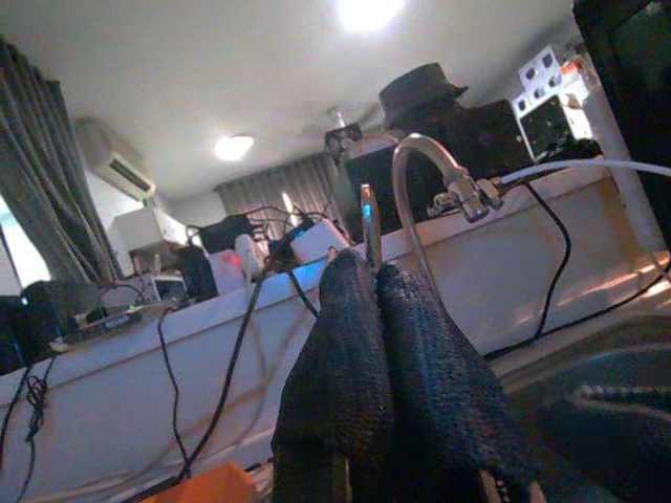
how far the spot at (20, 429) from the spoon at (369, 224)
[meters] 0.609 meters.
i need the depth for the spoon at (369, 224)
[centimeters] 11.1 centimeters.
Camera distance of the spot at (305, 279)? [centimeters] 55.4 centimeters.
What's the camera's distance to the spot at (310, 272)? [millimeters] 554 millimeters.
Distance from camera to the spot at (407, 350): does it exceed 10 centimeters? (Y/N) N.
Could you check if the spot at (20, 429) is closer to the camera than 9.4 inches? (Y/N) N.
